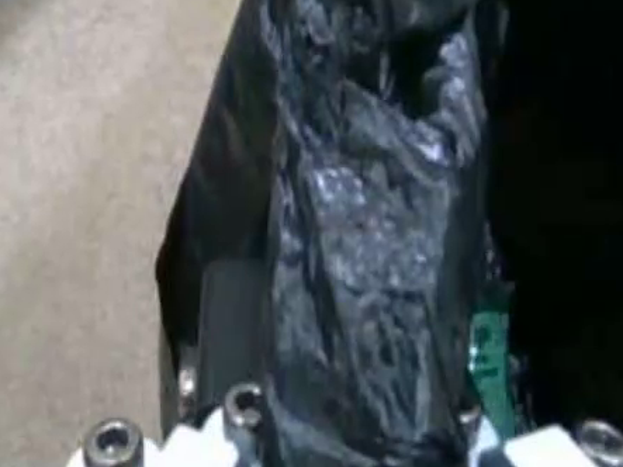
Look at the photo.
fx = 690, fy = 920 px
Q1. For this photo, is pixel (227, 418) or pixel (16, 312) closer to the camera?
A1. Pixel (227, 418)

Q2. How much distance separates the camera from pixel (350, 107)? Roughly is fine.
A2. 10cm

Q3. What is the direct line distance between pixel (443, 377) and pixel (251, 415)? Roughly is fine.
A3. 3cm

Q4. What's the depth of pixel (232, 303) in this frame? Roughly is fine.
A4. 12cm

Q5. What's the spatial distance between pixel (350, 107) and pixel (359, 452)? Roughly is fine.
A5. 4cm

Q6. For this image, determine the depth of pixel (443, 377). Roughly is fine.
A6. 9cm

